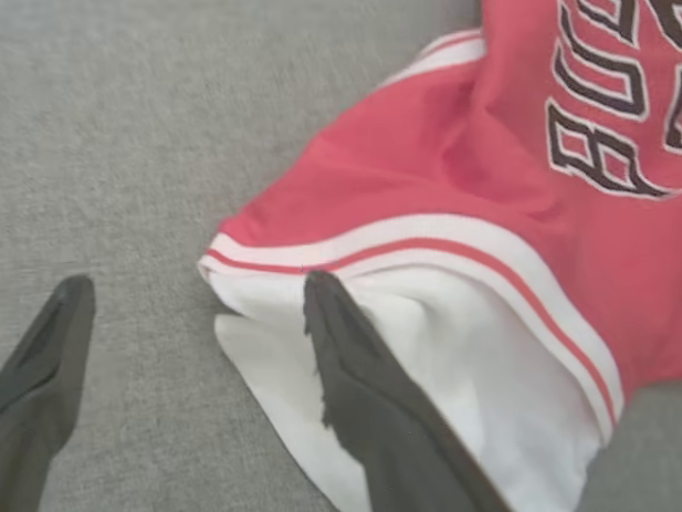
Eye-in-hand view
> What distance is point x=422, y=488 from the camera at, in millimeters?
68 millimeters
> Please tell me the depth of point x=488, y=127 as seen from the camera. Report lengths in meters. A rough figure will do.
0.17 meters
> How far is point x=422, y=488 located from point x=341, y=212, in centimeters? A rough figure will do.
10 centimeters
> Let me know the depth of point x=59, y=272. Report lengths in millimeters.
145 millimeters
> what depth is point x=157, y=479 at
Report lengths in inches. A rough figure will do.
5 inches
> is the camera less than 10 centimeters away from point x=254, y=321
No
